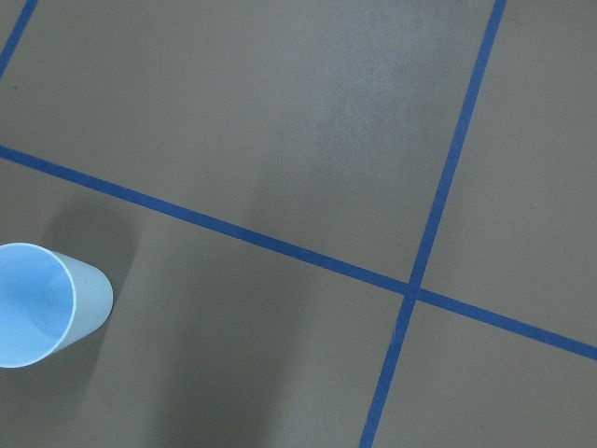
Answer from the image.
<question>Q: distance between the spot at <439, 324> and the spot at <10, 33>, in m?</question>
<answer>about 0.45 metres</answer>
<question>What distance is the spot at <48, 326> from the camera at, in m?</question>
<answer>about 0.33 metres</answer>
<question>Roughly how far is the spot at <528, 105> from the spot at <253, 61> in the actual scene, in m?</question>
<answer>about 0.25 metres</answer>
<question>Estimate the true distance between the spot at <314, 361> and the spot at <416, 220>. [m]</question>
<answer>about 0.14 metres</answer>
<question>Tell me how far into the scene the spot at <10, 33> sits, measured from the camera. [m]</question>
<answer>about 0.38 metres</answer>
